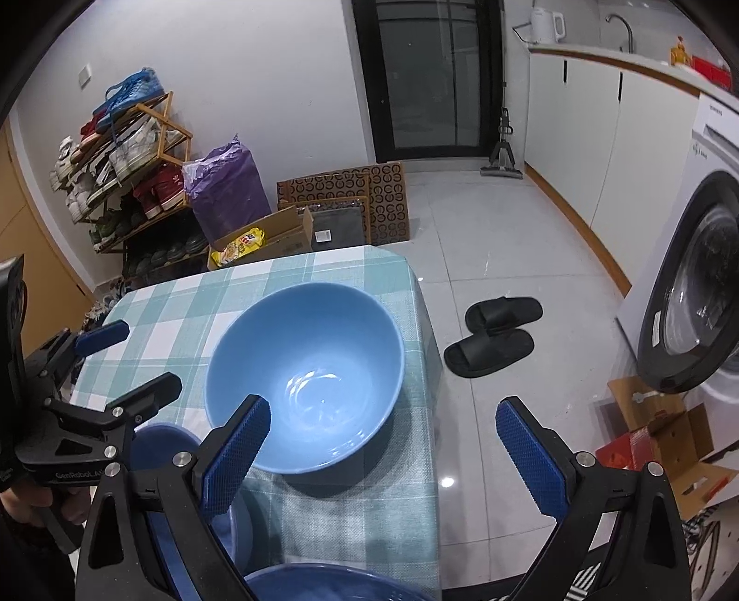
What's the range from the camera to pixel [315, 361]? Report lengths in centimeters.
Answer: 29.1 centimeters
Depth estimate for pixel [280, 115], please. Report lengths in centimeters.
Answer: 83.9 centimeters
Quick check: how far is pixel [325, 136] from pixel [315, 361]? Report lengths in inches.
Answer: 36.4 inches
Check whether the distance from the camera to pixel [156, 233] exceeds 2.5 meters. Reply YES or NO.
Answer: NO
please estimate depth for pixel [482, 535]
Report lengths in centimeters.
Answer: 43.7 centimeters
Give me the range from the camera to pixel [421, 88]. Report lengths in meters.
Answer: 1.265 meters
